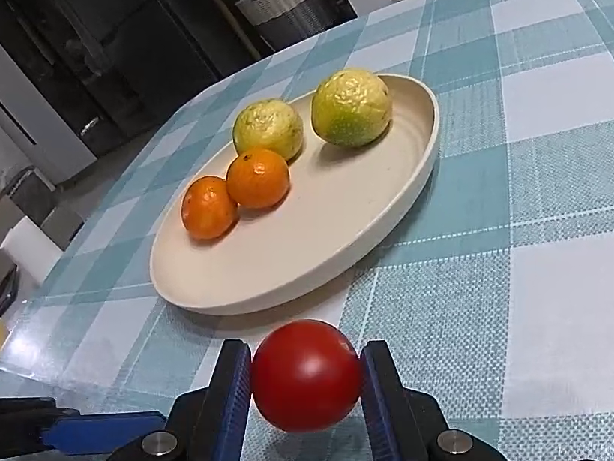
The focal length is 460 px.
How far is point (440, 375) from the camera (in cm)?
16.0
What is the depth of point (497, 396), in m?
0.14
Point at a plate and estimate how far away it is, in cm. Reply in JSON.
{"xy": [346, 197], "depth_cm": 26.4}
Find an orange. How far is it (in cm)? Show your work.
Position in the image: (259, 176)
Edges: (226, 178), (289, 178)
Size in pixels = 289 - 226 = 63 px
Actual size: about 4.0 cm
Depth = focal length * actual size / size in pixels = 460 * 4.0 / 63 = 29.2 cm
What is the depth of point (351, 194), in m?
0.26
